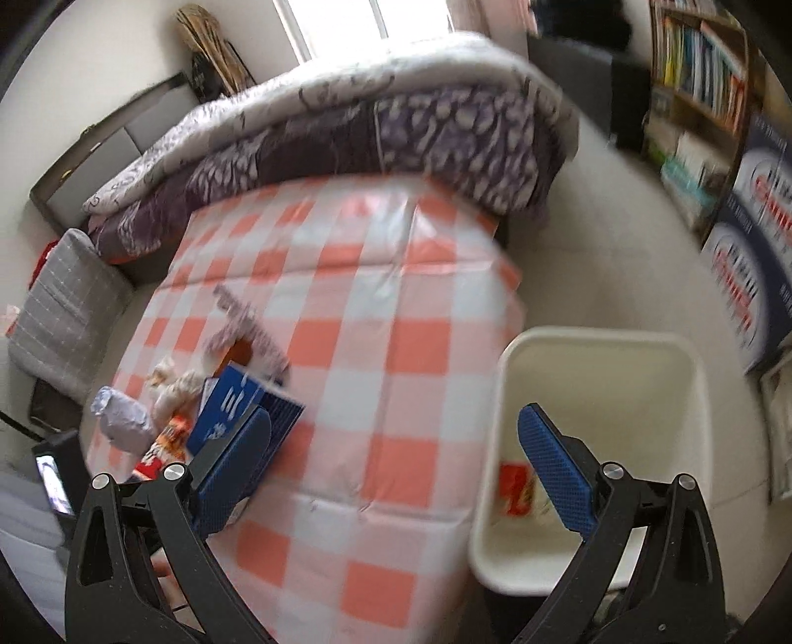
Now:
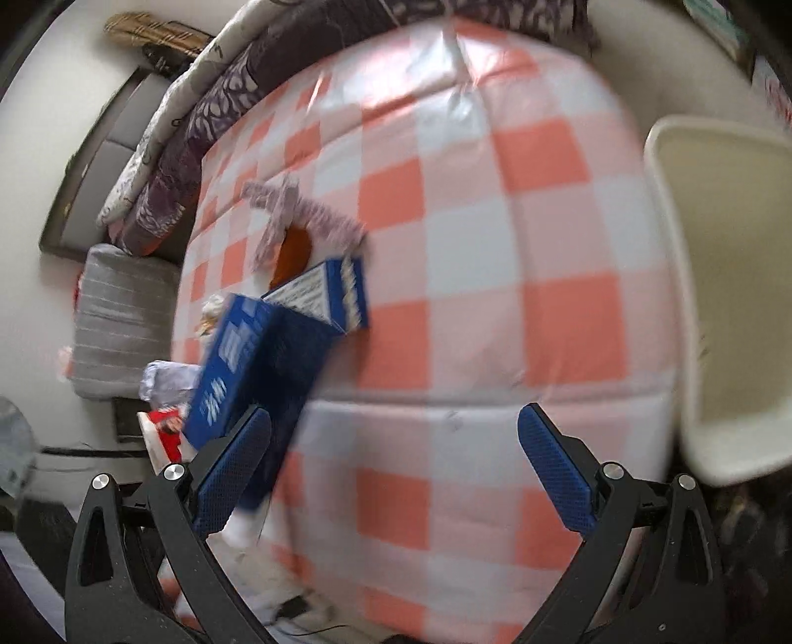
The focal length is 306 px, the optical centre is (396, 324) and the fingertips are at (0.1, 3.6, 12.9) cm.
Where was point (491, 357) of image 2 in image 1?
[343, 472]
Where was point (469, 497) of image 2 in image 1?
[314, 556]
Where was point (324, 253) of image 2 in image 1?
[258, 367]
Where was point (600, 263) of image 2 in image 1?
[430, 433]
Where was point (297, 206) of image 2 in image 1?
[249, 325]
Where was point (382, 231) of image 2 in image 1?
[300, 367]
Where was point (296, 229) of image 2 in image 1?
[244, 341]
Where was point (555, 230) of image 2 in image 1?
[407, 404]
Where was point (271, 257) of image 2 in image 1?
[220, 352]
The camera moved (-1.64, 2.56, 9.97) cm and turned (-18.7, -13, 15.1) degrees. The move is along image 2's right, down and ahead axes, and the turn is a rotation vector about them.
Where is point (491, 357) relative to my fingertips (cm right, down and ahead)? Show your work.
Same point in image 1: (343, 472)
Lens distortion: too large to triangulate
Depth by eye ≈ 16.0 cm
Right of the camera ≈ 5.2 cm
Down from the camera ≈ 1.8 cm
Offset = (right, down, depth) - fingertips = (5.2, 1.8, 16.0) - (0.1, 3.6, 12.9) = (5.1, -1.8, 3.1) cm
Would the fingertips close on that exact spot? no
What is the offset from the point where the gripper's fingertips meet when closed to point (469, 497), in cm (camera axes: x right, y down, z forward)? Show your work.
Same point in image 1: (314, 556)
Lens distortion: too large to triangulate
Depth by eye ≈ 15.3 cm
Right of the camera ≈ 4.2 cm
Down from the camera ≈ 10.0 cm
Offset = (right, down, depth) - fingertips = (4.2, 10.0, 15.3) - (0.1, 3.6, 12.9) = (4.1, 6.4, 2.4) cm
Would the fingertips close on that exact spot? no
